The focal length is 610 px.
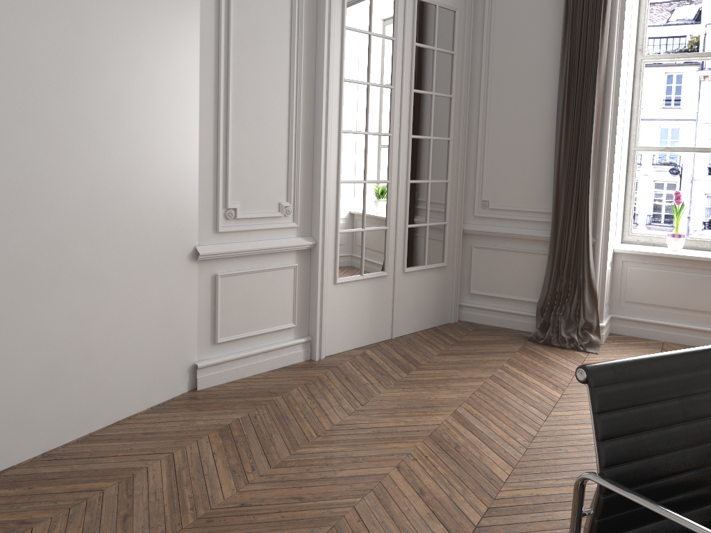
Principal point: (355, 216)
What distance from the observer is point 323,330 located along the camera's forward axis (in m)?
4.04

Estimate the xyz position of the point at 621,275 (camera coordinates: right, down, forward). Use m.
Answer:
(2.12, 0.46, 4.88)

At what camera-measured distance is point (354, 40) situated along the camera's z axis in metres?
4.04

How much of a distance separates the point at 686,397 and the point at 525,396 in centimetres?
229

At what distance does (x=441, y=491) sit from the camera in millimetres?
2490

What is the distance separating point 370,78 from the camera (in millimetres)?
4157

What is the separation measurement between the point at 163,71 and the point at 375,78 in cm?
157

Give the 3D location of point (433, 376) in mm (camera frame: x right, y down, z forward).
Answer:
(484, 992, 3806)

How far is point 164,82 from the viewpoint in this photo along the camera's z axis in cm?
312

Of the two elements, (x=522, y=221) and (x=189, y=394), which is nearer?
(x=189, y=394)

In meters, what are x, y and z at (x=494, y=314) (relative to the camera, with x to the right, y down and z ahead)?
(1.13, 0.80, 5.03)

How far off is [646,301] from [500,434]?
7.84 feet

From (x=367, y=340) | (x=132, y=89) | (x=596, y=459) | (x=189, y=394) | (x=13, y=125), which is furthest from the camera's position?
(x=367, y=340)

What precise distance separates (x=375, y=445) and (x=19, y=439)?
1.54m

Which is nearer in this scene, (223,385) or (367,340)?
(223,385)

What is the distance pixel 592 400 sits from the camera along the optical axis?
4.06ft

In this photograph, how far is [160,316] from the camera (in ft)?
10.6

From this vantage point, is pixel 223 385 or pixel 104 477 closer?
pixel 104 477

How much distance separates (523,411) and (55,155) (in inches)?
104

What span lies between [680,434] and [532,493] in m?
1.36

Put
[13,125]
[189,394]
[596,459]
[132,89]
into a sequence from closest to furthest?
[596,459], [13,125], [132,89], [189,394]

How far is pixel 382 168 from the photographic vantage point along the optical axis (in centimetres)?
434

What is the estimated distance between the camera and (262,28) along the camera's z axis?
3588 millimetres
